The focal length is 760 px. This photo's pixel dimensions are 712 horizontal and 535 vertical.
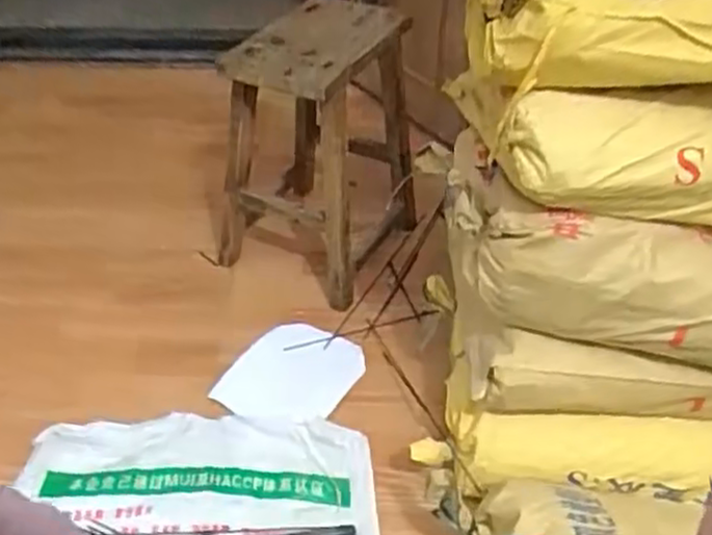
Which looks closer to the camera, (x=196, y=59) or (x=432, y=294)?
(x=432, y=294)

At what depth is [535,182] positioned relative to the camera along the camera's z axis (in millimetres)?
1000

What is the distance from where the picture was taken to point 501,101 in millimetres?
1065

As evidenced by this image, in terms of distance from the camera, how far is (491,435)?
120.5 cm

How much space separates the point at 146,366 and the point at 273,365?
266 millimetres

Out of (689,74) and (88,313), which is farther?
(88,313)

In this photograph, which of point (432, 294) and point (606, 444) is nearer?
point (606, 444)

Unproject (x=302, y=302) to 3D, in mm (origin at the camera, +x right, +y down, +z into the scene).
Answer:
(-123, 82, 1732)

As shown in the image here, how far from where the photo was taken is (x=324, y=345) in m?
1.614

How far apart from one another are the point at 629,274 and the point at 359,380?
65.5cm

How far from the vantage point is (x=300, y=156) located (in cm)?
167.0

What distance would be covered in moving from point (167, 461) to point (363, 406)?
15.16 inches

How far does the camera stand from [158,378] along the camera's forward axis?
1.526 m

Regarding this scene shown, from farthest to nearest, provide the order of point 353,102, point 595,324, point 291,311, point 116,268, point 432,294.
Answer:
point 353,102 > point 116,268 > point 291,311 > point 432,294 > point 595,324

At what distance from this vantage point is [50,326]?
172.3 centimetres

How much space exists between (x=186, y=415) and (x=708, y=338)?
0.890m

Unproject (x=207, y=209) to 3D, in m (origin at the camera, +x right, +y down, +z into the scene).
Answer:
(-0.410, -0.155, 2.085)

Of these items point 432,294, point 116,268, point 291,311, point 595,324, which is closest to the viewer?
point 595,324

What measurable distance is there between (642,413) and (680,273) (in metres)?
0.256

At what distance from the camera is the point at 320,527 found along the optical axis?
1.231m

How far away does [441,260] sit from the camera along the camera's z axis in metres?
1.969

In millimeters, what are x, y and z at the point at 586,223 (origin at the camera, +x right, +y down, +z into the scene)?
(308, -58, 1035)

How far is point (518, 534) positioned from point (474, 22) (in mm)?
732
